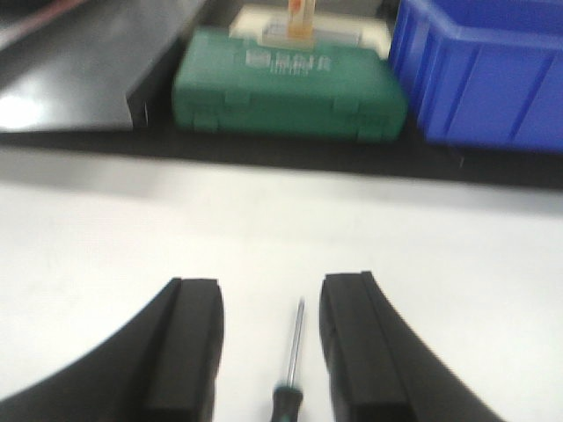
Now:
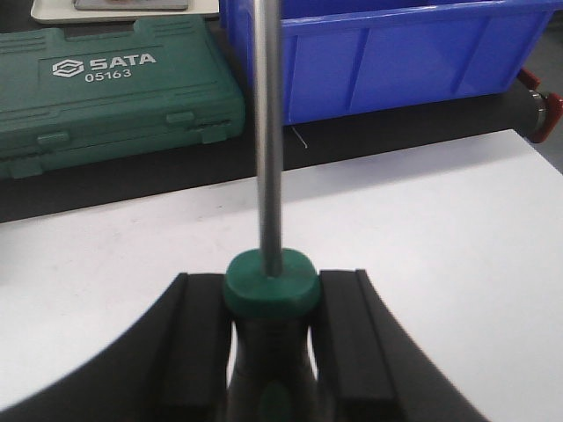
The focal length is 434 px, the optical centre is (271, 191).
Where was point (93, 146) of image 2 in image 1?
[265, 115]
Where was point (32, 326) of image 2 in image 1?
[182, 236]
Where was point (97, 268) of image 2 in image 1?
[243, 211]
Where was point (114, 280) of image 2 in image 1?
[256, 224]
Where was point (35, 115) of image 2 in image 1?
[229, 78]
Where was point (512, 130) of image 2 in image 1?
out of view
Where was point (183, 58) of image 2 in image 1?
[356, 66]
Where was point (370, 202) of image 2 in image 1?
[524, 229]
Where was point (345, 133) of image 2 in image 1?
[503, 162]
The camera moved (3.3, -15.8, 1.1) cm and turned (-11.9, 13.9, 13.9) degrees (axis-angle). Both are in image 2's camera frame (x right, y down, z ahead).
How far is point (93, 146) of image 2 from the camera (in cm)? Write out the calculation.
Same point in image 1: (265, 115)
Lens distortion: small
Without the rotation = (265, 115) rotated by (11.9, -13.9, -13.9) degrees = (122, 30)
Shift in y = 30 − 146 = -116 px
Pixels from centre = 30 − 191 = -161 px
Depth = (focal length × move down − pixels from centre × move ahead) ÷ shift = (434 × (-15.8) − (-161) × 1.1) ÷ (-116) = (-6857.2 − (-177.1)) ÷ (-116) = -6680.1 ÷ (-116) = 57.6 cm
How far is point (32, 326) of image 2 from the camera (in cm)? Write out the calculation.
Same point in image 1: (182, 236)
Lens distortion: small
Without the rotation = (182, 236) rotated by (11.9, -13.9, -13.9) degrees = (69, 181)
Shift in y = 181 − 326 = -145 px
Pixels from centre = 181 − 191 = -10 px
Depth = (focal length × move down − pixels from centre × move ahead) ÷ shift = (434 × (-15.8) − (-10) × 1.1) ÷ (-145) = (-6857.2 − (-11)) ÷ (-145) = -6846.2 ÷ (-145) = 47.2 cm
